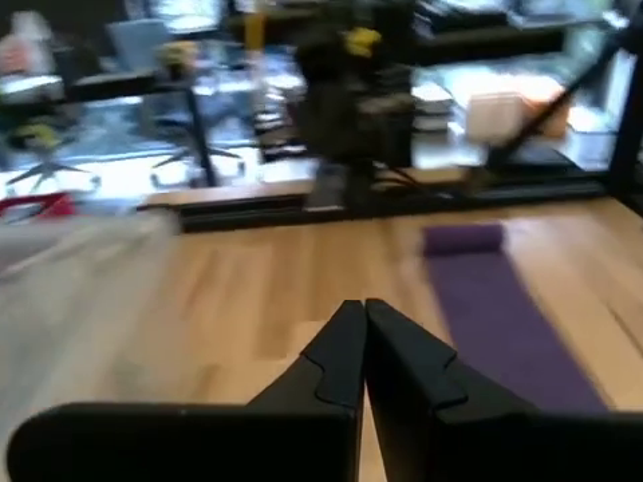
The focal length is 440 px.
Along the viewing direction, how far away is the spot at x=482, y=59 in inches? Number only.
35.2
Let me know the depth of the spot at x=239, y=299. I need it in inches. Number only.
19.7
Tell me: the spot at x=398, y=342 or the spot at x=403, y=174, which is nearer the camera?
spot at x=398, y=342
